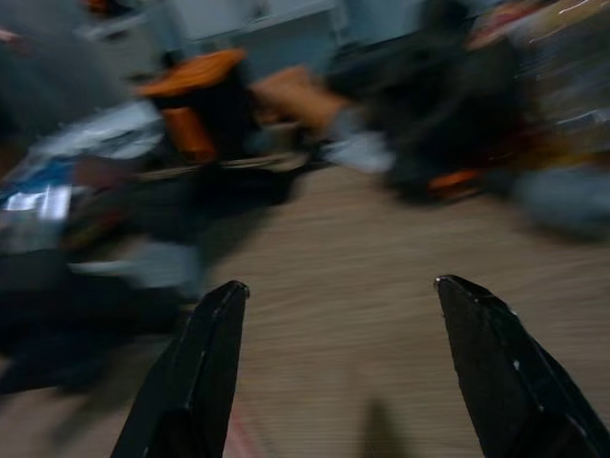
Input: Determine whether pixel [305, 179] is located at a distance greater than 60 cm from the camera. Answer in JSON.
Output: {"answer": false}
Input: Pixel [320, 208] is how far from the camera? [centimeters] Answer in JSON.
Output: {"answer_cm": 26.6}
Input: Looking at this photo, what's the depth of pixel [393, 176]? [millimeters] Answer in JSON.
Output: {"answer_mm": 250}
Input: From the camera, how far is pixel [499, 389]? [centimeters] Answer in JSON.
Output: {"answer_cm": 7.3}
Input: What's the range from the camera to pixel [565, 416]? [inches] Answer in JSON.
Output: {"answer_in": 2.4}
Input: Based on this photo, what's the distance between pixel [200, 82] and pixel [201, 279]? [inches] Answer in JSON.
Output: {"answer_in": 5.2}
